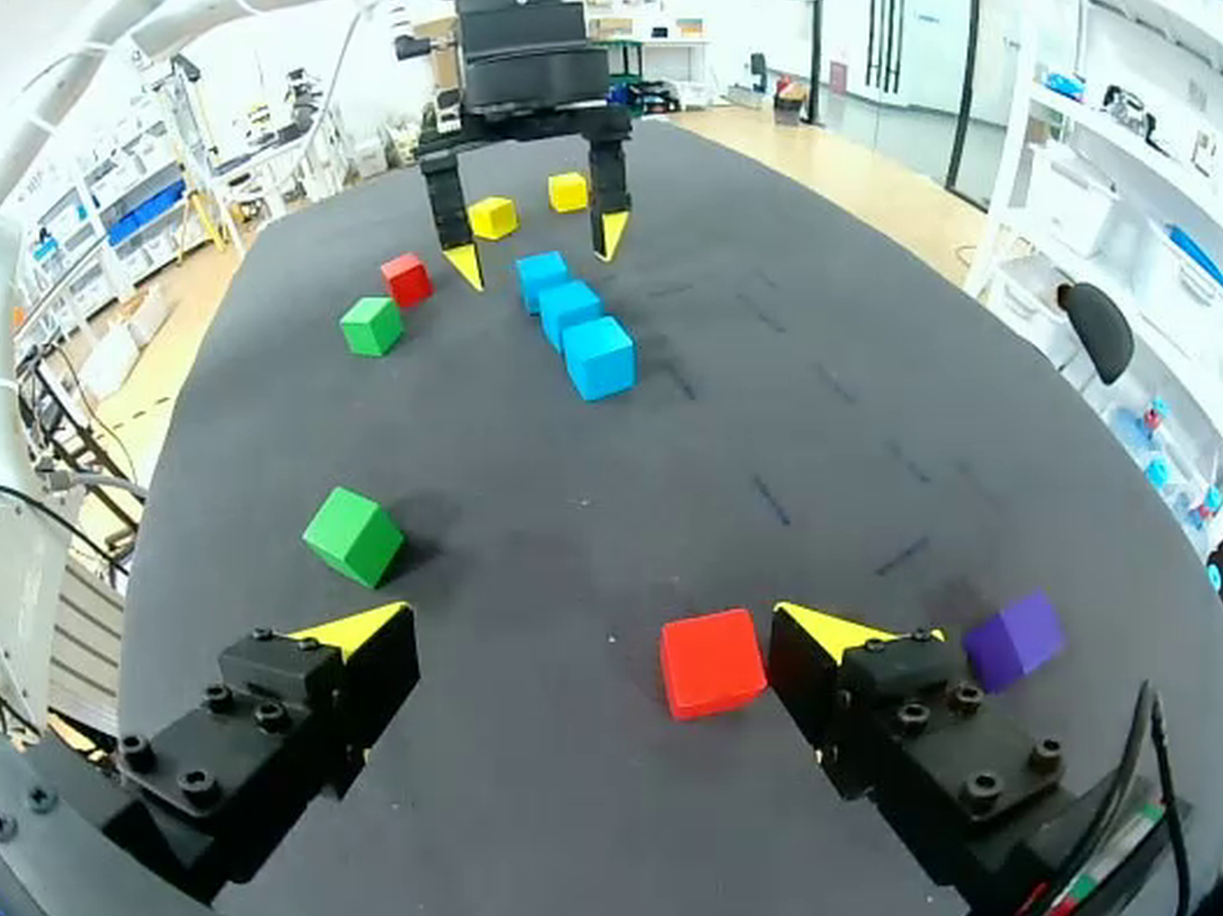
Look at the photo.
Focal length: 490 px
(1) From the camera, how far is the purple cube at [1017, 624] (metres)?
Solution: Approximately 0.135 m
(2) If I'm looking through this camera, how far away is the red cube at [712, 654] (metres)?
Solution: Approximately 0.147 m
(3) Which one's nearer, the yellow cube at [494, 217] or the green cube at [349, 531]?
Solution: The green cube
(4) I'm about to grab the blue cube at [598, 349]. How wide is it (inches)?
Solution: Approximately 1.4 in
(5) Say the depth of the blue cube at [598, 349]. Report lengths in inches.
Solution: Approximately 9.9 in
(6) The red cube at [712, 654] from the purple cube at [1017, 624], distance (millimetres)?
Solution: Approximately 128 mm
